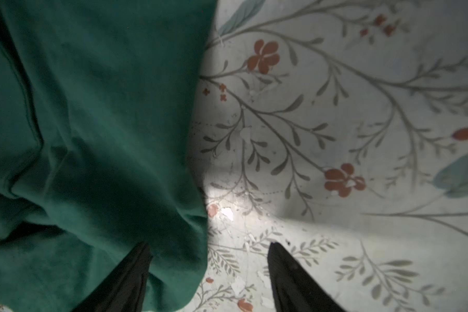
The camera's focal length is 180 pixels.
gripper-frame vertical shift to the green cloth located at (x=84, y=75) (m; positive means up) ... 0.079
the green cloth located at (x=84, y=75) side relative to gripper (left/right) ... left
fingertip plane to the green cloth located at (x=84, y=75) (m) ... 0.051
